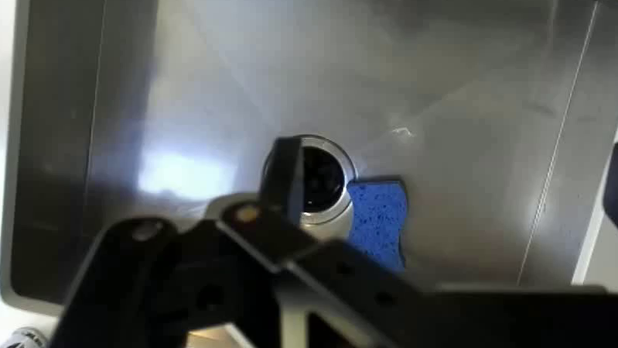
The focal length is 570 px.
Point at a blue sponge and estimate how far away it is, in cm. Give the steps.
Pixel: (378, 198)
Opposite edges: (352, 226), (403, 225)
Span in pixels = √((403 − 352)² + (226 − 225)²) = 51 px
Real span ≈ 6.3 cm
Distance = focal length × real span ÷ span in pixels = 570 × 6.3 ÷ 51 = 70.4 cm
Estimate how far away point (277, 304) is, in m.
0.100
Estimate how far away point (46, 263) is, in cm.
65.1
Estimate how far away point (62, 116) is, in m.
0.640
